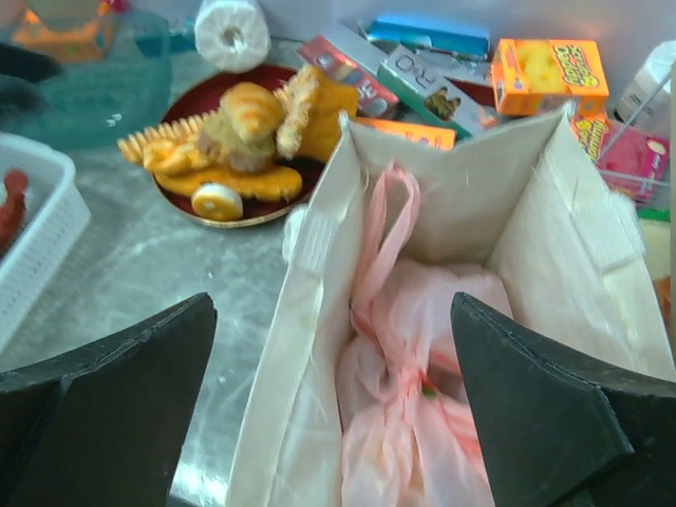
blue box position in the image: (428, 32)
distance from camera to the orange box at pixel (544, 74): 55.0 centimetres
